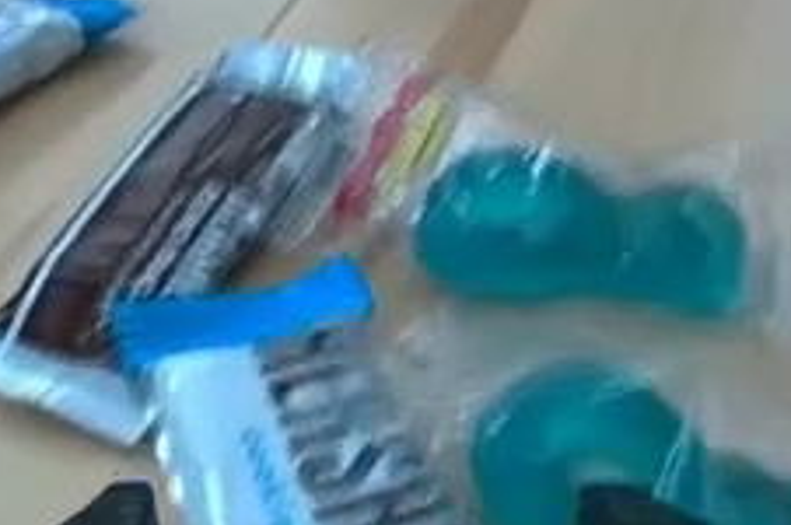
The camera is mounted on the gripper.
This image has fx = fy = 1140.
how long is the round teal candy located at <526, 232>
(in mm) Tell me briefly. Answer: Lengthwise, the round teal candy located at <526, 232> comes in at around 42 mm.
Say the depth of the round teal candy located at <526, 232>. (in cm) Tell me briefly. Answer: Looking through the camera, the round teal candy located at <526, 232> is about 14.9 cm away.
